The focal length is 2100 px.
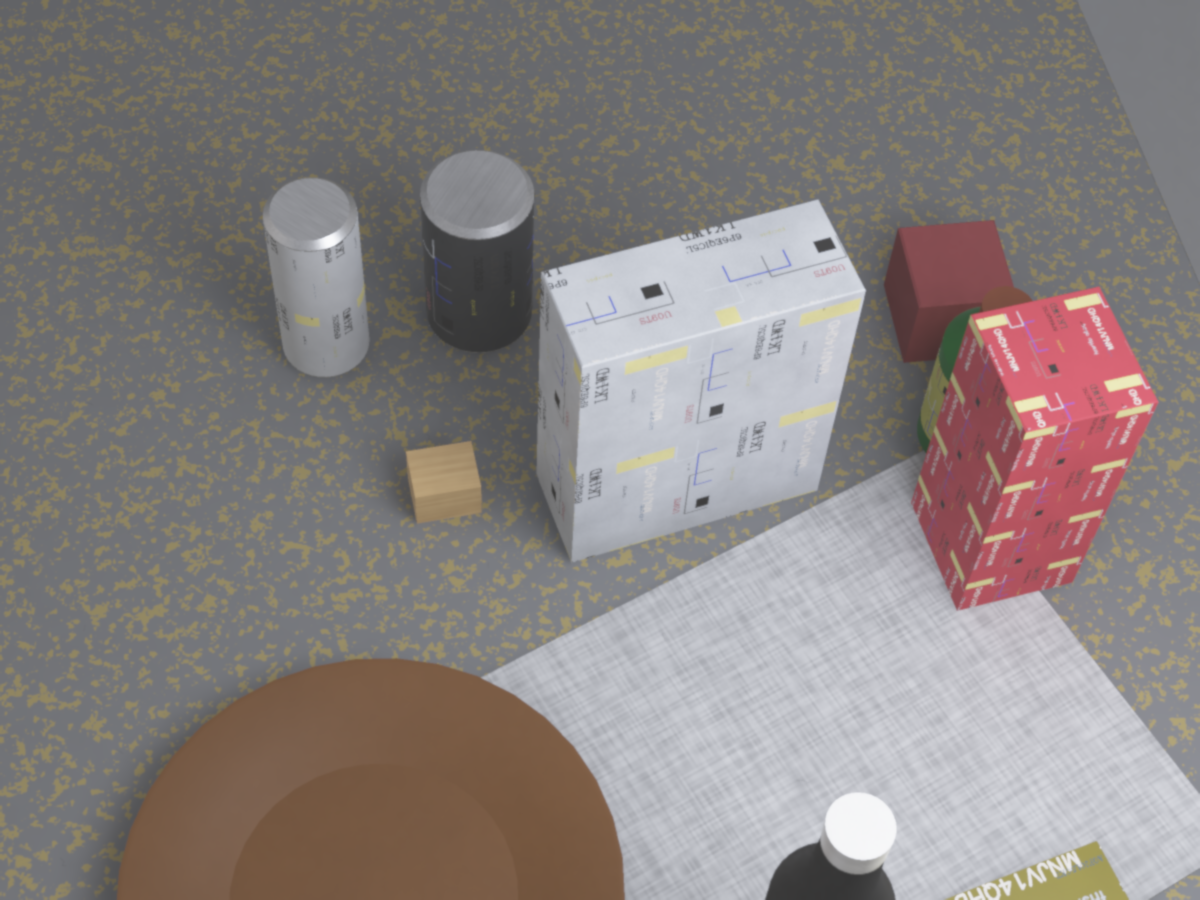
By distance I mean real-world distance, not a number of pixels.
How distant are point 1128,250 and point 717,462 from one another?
0.357 meters

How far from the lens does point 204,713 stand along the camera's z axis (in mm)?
1162

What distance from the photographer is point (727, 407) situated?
3.721 ft

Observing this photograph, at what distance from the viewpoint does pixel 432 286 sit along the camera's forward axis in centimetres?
125.8

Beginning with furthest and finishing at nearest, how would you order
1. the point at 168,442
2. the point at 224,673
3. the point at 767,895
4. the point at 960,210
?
the point at 960,210 → the point at 168,442 → the point at 224,673 → the point at 767,895

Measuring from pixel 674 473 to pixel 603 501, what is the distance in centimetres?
4.3

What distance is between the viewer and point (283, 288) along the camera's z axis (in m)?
1.213

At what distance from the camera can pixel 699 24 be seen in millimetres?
1452

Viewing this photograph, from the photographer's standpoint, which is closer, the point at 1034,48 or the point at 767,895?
the point at 767,895

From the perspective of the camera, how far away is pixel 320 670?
1.152 m

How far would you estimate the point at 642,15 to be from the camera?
1455mm

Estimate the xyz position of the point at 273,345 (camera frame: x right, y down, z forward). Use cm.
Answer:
(-20.2, -6.5, 129.5)

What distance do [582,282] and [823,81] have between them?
419 millimetres

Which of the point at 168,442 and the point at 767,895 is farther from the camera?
the point at 168,442

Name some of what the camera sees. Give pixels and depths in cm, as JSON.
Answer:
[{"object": "box", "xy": [692, 376], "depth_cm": 109.5}]

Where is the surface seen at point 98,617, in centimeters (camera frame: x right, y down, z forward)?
(-28.5, 9.5, 119.1)

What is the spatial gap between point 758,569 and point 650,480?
9.6 cm

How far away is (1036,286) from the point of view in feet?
4.403
